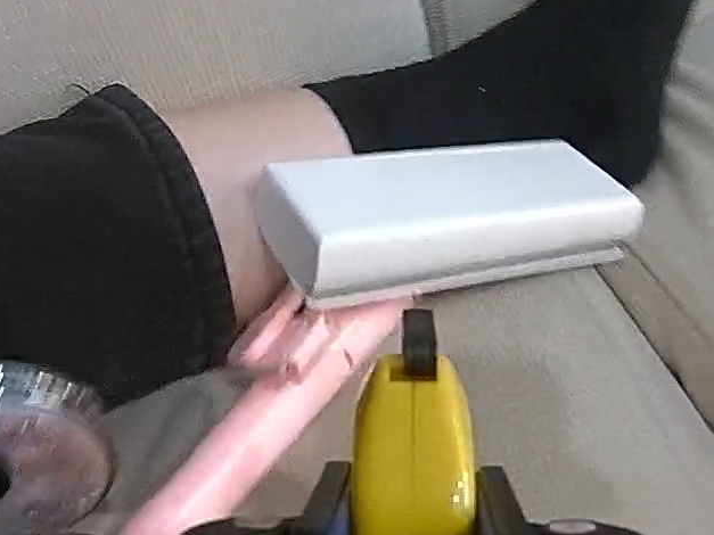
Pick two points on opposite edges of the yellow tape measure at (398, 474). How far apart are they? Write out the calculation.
Actual size ≈ 1.8 cm
Edge pixels: (350, 474), (476, 476)
Size in pixels = sqrt((476 - 350)^2 + (476 - 474)^2) = 126 px
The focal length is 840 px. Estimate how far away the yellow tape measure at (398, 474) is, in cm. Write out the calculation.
Distance = focal length * actual size / size in pixels = 840 * 1.8 / 126 = 12.0 cm
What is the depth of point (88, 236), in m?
0.283
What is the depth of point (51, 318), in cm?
28.5
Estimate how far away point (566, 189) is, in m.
0.337
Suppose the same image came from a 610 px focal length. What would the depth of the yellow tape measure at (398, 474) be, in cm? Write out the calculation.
Distance = focal length * actual size / size in pixels = 610 * 1.8 / 126 = 8.7 cm
